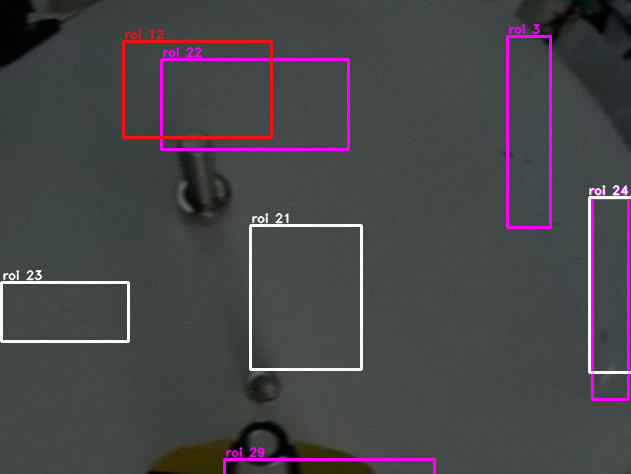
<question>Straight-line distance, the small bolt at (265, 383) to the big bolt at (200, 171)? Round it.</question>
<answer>About 13 cm.</answer>
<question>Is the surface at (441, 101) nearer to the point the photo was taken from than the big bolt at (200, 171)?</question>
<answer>Nope.</answer>
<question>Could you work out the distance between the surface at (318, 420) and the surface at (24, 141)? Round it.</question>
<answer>About 34 cm.</answer>
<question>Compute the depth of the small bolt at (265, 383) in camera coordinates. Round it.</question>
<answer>About 18 cm.</answer>
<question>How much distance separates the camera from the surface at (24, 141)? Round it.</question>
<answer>About 23 cm.</answer>
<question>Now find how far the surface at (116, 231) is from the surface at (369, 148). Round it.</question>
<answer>About 21 cm.</answer>
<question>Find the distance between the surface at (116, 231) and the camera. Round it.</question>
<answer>About 20 cm.</answer>
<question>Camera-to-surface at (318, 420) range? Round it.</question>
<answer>About 18 cm.</answer>
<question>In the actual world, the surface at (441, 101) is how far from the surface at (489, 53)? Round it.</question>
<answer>About 26 cm.</answer>
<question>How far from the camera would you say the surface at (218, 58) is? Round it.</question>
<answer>About 30 cm.</answer>
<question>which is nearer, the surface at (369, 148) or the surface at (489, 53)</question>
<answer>The surface at (369, 148).</answer>
